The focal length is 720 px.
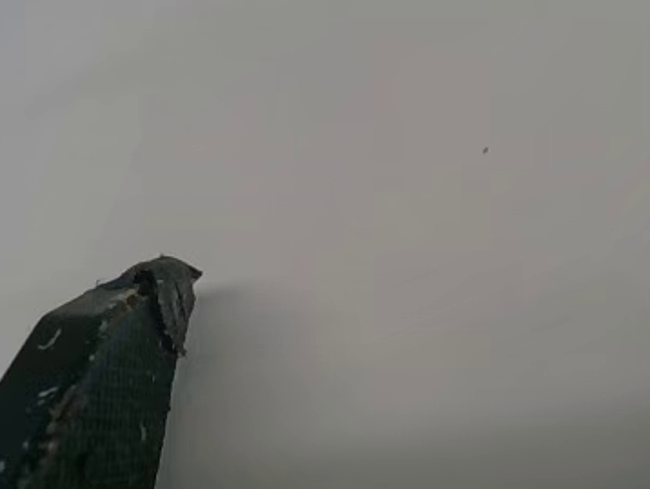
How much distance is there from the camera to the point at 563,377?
0.098 metres

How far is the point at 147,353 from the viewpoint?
3.48 inches

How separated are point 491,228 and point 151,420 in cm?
5.7

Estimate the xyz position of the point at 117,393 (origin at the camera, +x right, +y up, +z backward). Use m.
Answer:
(-0.022, -0.016, -0.078)

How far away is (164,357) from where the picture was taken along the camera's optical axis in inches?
3.60

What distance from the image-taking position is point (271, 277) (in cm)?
11.2

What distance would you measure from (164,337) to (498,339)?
46 millimetres

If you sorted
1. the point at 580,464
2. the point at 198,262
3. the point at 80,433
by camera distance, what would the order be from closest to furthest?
the point at 80,433 < the point at 580,464 < the point at 198,262

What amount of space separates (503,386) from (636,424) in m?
0.018

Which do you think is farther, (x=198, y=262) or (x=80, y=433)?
(x=198, y=262)

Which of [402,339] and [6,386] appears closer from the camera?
[6,386]

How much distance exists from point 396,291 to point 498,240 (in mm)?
18

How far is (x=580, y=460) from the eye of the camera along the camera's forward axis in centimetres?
9.2

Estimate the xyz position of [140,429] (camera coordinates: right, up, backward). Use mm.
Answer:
(-21, -21, -85)

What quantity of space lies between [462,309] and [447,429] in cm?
1.8

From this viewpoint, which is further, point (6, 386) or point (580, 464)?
point (580, 464)

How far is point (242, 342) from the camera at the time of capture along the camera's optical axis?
0.349ft

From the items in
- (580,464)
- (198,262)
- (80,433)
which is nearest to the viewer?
(80,433)

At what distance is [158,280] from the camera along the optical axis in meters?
0.091

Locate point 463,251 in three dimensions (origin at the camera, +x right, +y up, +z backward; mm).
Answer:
(21, -1, -110)

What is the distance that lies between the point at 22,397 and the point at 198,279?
46 millimetres

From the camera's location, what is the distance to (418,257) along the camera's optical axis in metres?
0.110

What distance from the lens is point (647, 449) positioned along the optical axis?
0.092 metres
